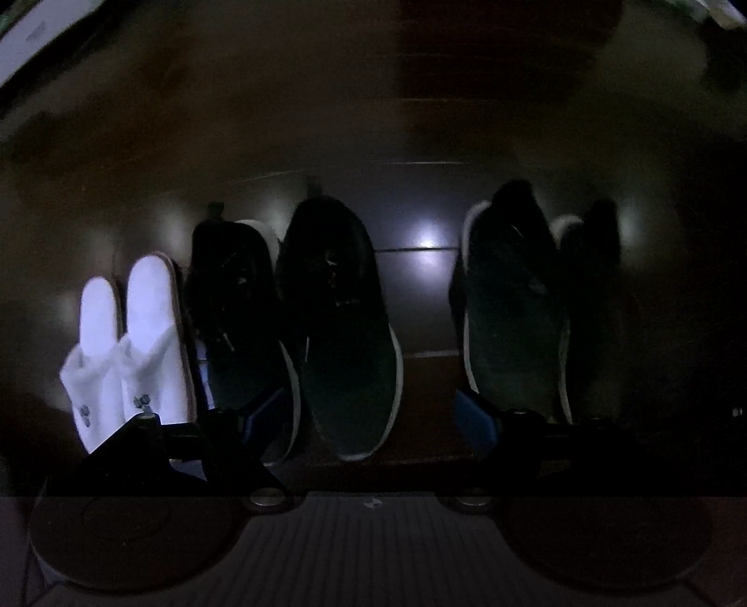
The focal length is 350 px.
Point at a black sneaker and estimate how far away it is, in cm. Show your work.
Position in the image: (367, 405)
Endpoints: (312, 198), (370, 455)
Span in the image = sqrt((370 - 312)^2 + (455 - 198)^2) = 263 px
Real span: about 27.3 cm
Depth = focal length * real span / span in the image = 350 * 27.3 / 263 = 36.3 cm
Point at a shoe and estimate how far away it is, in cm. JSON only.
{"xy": [89, 374], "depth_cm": 36.8}
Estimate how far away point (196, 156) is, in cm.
44.2
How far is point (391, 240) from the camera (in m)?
0.414
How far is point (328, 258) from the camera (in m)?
0.328
